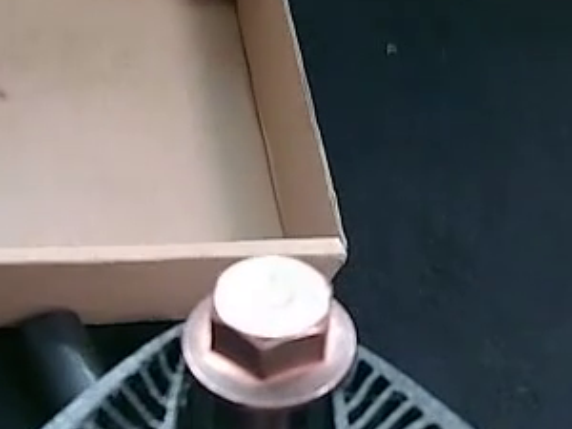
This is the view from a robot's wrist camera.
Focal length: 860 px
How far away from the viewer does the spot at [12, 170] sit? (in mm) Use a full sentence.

The depth of the spot at [12, 170] is 273 millimeters.

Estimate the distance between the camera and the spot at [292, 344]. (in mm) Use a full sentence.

Seen from the camera, the spot at [292, 344] lies at a depth of 107 millimeters.

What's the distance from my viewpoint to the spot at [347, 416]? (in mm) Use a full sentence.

Measured from the camera, the spot at [347, 416] is 107 millimeters away.

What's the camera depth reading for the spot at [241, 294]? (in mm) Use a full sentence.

In camera coordinates, the spot at [241, 294] has a depth of 112 millimeters.

